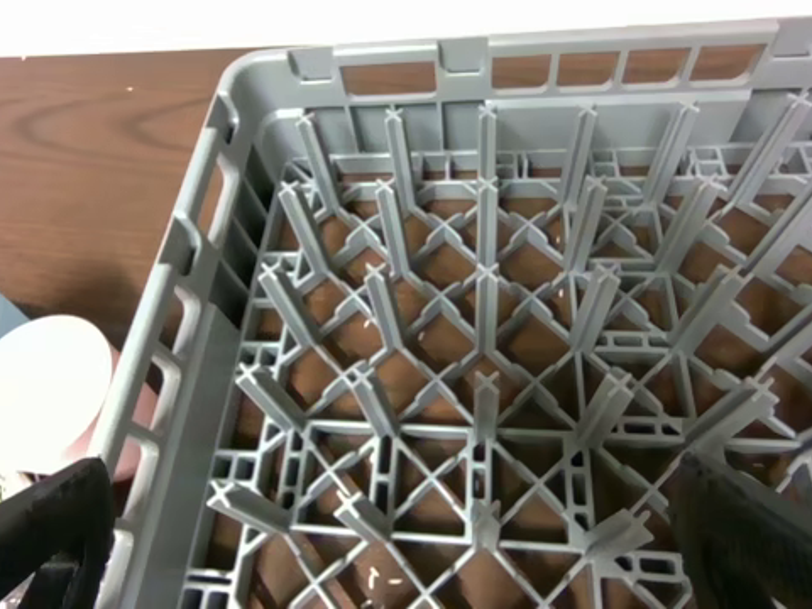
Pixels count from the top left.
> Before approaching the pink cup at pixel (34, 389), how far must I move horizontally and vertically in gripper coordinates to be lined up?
The alignment correction needed for the pink cup at pixel (34, 389) in the gripper frame is 0.173 meters to the left and 0.076 meters down.
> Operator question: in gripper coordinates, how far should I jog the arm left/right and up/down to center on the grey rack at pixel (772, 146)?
You'd move 0.215 meters to the right and 0.023 meters up.
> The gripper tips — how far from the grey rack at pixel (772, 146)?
Distance is 0.329 meters.
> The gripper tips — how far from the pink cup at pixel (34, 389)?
Distance is 0.239 meters.
